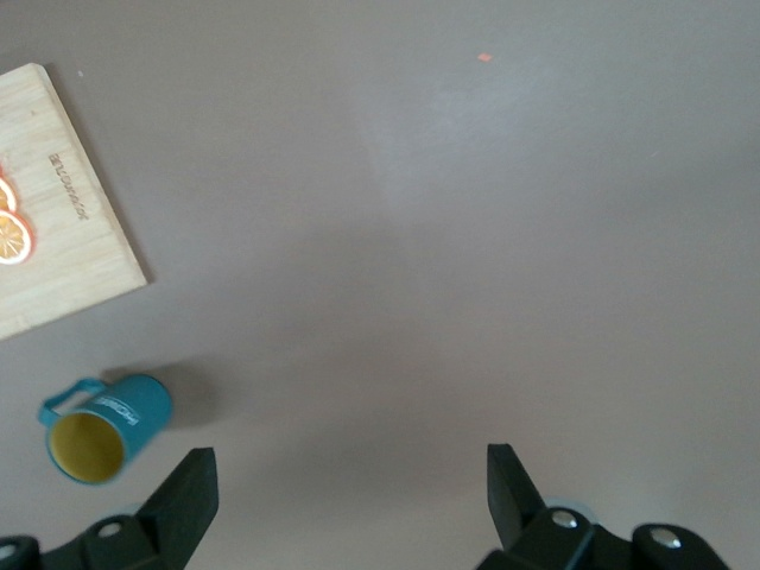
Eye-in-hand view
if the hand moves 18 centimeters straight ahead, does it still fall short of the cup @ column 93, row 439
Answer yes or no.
yes
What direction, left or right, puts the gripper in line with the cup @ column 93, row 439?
It's left for the cup @ column 93, row 439.
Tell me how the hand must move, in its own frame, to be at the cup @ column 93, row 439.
The gripper should go 29.1 centimeters left, 13.7 centimeters down and 30.3 centimeters forward.
